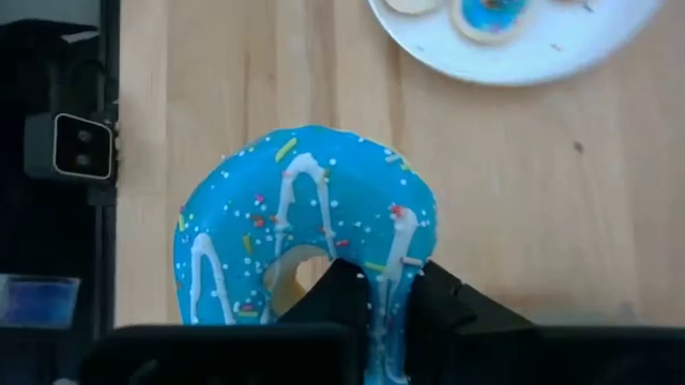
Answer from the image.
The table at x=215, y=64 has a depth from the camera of 27.5 cm.
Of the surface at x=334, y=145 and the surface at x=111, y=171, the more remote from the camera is the surface at x=111, y=171.
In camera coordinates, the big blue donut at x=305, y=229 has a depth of 8.7 cm.
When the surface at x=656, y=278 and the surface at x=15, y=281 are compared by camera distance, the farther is the surface at x=15, y=281.
